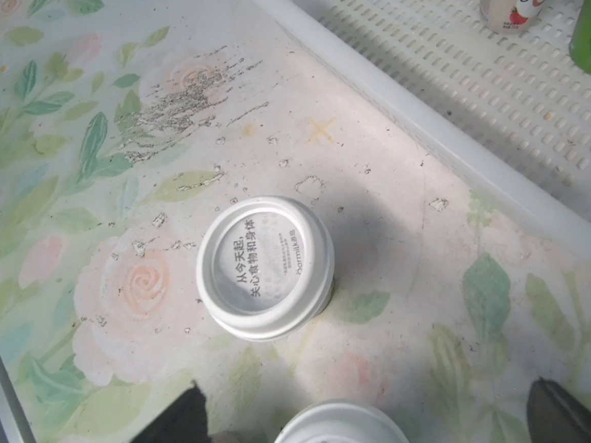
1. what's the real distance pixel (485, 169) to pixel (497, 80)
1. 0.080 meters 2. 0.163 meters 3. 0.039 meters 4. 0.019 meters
2
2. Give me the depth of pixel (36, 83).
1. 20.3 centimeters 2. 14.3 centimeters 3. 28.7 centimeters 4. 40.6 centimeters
4
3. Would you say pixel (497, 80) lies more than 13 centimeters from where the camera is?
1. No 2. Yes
2
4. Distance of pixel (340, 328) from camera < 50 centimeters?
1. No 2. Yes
2
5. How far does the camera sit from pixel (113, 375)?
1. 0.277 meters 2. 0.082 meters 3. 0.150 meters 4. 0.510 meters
1
